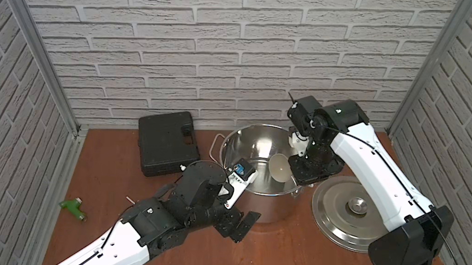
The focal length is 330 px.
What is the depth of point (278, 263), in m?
0.916
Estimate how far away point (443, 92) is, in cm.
100.4
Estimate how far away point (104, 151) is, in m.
1.165
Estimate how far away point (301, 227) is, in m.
0.988
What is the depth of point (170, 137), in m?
1.143
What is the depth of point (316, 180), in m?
0.750
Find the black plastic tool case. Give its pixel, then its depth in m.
(160, 136), 1.149 m
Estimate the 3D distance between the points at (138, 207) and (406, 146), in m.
1.058
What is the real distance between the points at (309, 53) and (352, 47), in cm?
12.5
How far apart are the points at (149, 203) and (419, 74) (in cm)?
99.2
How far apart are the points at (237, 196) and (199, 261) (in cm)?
37.1
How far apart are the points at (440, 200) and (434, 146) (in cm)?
16.8
